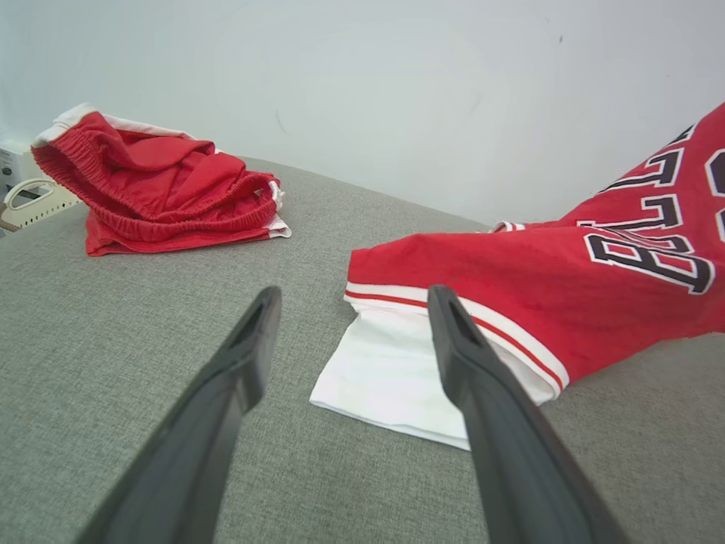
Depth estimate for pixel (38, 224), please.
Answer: About 29.0 cm.
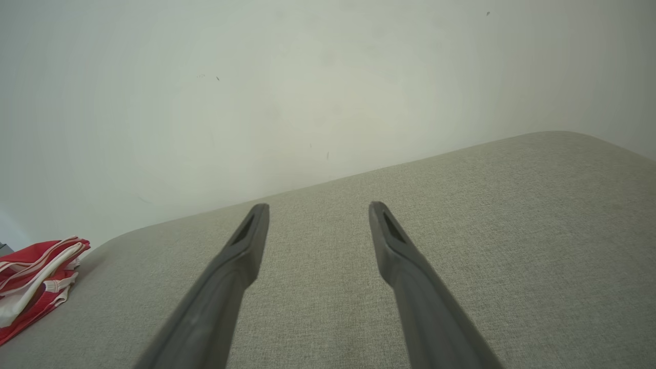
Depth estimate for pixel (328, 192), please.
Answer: About 42.3 cm.
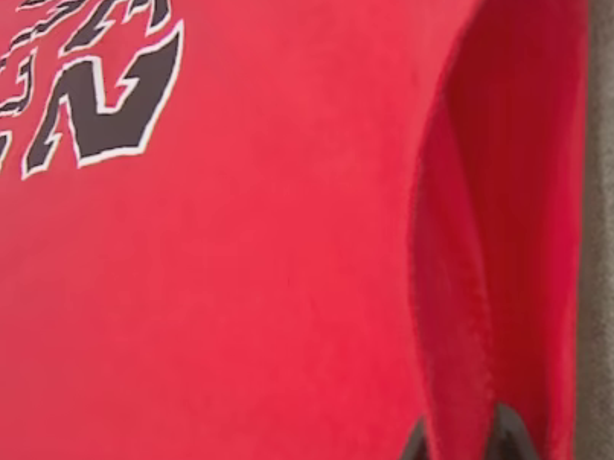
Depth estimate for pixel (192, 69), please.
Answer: About 19.2 cm.
